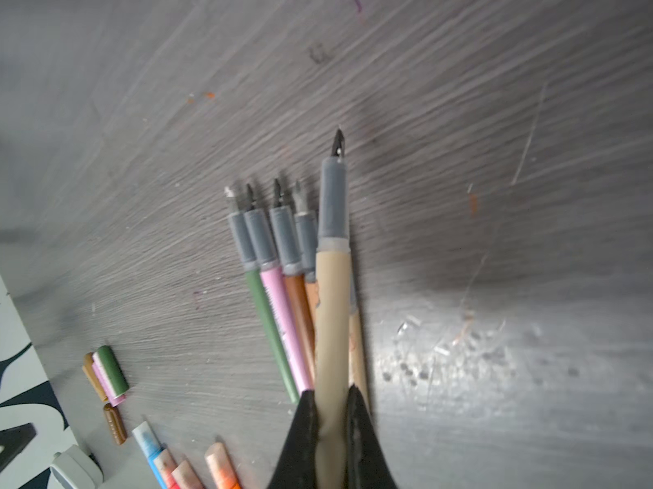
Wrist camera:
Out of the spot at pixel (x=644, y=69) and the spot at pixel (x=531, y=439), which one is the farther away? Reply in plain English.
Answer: My answer is the spot at pixel (x=531, y=439).
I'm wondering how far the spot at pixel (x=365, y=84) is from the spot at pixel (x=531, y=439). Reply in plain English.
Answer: That's roughly 14.7 centimetres.
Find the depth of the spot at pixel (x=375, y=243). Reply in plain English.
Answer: The camera is 12.1 centimetres from the spot at pixel (x=375, y=243).
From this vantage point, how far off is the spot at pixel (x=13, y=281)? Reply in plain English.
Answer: The camera is 53.6 centimetres from the spot at pixel (x=13, y=281).
